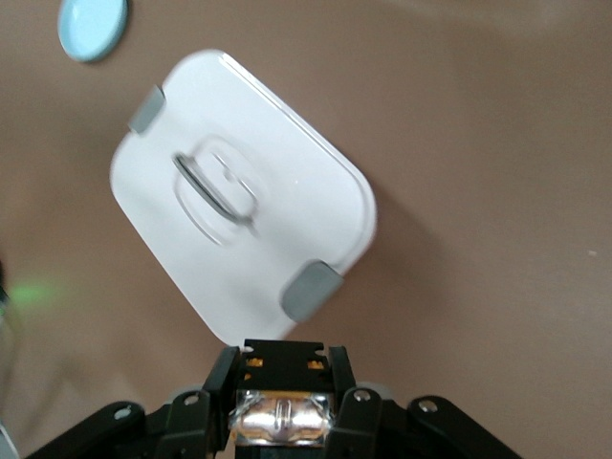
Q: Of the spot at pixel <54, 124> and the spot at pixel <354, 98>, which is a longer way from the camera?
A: the spot at pixel <54, 124>
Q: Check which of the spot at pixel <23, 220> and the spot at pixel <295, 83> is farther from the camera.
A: the spot at pixel <23, 220>
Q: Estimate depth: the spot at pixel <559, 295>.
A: 41.4cm
